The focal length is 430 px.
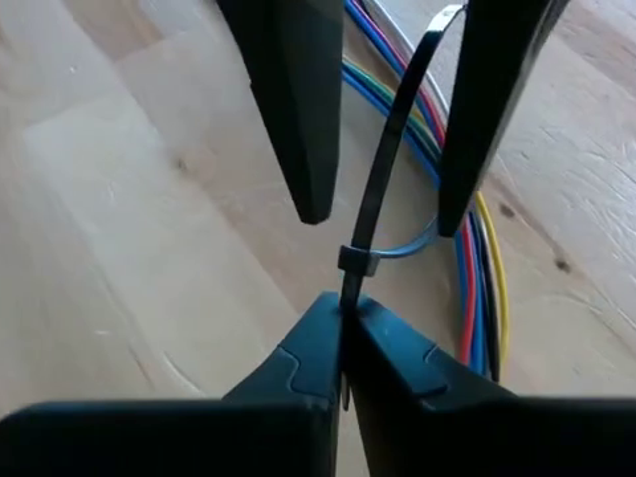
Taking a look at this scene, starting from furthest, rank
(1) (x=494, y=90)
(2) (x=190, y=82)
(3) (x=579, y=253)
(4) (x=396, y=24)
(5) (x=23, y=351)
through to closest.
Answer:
(4) (x=396, y=24) → (2) (x=190, y=82) → (3) (x=579, y=253) → (5) (x=23, y=351) → (1) (x=494, y=90)

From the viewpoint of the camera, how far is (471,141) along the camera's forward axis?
8.4cm

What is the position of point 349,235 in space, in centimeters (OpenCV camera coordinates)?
(1.1, -0.1, 15.4)

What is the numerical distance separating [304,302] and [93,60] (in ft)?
0.453

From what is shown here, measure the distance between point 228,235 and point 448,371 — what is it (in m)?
0.102

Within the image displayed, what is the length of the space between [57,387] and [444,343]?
121 millimetres

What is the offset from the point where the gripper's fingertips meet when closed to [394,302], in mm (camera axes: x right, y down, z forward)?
(18, 3, 36)

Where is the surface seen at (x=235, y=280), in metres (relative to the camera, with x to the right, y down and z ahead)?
(-0.028, 0.014, 0.145)

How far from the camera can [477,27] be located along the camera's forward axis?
7.6 cm

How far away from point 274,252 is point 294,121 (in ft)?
0.204

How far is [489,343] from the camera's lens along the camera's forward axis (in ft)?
0.464

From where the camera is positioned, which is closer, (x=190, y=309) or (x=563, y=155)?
(x=190, y=309)

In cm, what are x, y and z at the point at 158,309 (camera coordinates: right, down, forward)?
(-5.2, 2.3, 13.9)

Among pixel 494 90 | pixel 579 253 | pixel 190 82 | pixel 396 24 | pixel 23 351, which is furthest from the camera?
pixel 396 24

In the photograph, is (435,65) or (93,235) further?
(435,65)

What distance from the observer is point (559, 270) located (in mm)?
155

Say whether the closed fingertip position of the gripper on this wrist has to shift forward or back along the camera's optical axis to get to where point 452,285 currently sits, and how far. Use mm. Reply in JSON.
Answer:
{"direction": "forward", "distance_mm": 40}

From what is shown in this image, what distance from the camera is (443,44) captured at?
19.6 centimetres

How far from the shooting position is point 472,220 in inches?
6.19

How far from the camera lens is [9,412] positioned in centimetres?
12.3

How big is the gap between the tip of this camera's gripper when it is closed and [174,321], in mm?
62

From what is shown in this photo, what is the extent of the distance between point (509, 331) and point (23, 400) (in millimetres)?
154

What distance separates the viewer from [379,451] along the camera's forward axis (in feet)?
0.249

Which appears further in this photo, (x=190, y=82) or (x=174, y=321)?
(x=190, y=82)

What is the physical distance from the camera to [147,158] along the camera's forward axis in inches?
6.37

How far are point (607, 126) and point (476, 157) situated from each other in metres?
0.138

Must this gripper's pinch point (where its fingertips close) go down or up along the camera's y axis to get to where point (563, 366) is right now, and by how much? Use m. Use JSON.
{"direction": "down", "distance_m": 0.023}
